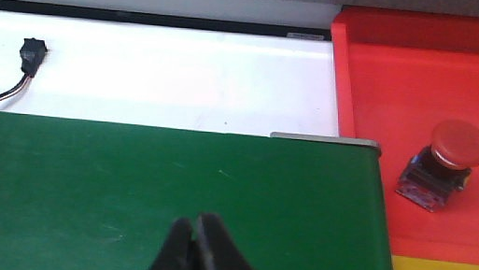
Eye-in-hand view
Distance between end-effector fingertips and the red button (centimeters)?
27.8

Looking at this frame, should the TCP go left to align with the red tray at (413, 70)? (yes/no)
No.

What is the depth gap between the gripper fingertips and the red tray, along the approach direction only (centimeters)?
35.8

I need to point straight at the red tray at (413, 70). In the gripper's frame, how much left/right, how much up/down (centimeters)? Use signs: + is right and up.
[21.6, -3.8]

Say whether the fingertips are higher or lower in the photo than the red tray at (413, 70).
Lower.

